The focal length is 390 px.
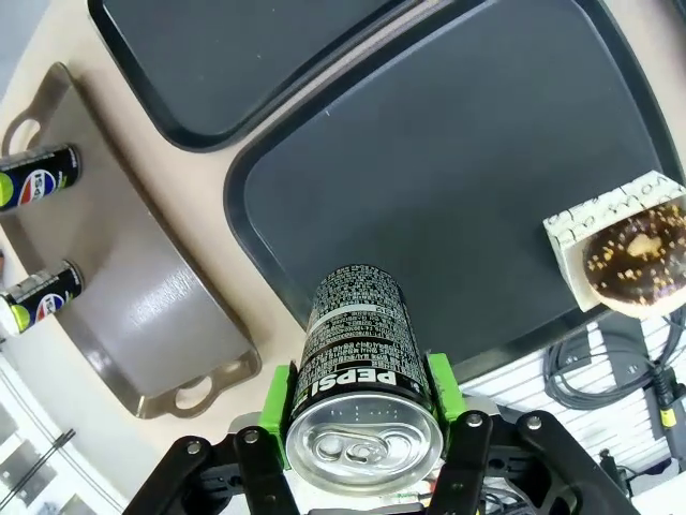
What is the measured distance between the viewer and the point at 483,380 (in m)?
0.51

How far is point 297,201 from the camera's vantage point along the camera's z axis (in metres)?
0.30

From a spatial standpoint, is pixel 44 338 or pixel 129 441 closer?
pixel 44 338

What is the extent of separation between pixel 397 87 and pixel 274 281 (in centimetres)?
18.8

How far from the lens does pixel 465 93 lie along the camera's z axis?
242mm

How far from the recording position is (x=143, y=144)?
318 mm

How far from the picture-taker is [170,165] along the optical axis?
32.0cm

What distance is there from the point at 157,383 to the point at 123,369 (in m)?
0.06

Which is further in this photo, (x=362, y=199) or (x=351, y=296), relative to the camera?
(x=362, y=199)

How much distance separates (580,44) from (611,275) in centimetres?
16.0

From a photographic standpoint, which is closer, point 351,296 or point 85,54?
point 351,296

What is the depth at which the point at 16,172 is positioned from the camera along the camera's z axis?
259 millimetres

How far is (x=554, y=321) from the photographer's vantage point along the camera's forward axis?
11.46 inches

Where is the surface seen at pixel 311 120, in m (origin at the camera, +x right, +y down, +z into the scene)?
(-0.023, -0.106, 0.276)

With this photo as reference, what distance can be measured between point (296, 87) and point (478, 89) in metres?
0.13

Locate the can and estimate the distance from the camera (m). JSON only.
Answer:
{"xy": [359, 355], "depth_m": 0.119}

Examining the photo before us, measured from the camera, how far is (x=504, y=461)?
0.296 feet

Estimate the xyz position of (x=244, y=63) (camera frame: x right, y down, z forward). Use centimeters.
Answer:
(-7.6, -15.4, 26.8)
